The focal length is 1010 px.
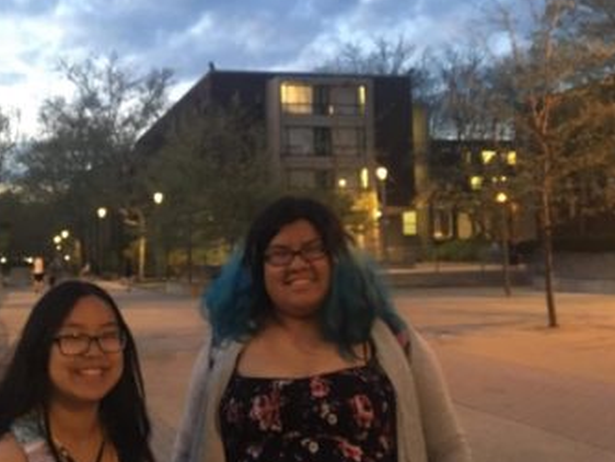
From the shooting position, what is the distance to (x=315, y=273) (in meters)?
2.70

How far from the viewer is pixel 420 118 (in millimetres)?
75965

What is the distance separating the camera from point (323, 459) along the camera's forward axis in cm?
242

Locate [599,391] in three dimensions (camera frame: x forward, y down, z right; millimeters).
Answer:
(11596, 1757, 3201)

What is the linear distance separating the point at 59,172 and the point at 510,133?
5215 cm

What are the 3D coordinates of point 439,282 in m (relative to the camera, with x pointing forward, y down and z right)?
(44.65, 2.21, 5.66)

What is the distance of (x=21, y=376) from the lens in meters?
2.33

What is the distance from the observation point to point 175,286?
1782 inches

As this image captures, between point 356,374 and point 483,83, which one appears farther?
point 483,83

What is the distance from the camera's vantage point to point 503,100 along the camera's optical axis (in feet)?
70.2

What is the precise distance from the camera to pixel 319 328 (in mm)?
2668

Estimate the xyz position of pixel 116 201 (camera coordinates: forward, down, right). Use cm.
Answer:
(6900, -202, -1319)

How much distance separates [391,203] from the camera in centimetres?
7166

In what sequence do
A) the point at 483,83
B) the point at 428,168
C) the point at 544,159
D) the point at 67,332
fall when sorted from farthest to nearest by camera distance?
1. the point at 428,168
2. the point at 483,83
3. the point at 544,159
4. the point at 67,332

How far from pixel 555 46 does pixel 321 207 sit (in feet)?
62.1

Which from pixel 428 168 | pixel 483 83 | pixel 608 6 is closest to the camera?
pixel 483 83

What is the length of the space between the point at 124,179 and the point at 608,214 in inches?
1381

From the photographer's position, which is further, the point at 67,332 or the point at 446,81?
the point at 446,81

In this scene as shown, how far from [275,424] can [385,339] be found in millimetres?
386

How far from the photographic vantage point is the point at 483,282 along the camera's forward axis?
45336 millimetres

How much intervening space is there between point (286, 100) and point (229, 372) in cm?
6634

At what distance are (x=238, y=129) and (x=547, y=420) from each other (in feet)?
156

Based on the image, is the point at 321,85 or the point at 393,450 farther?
the point at 321,85
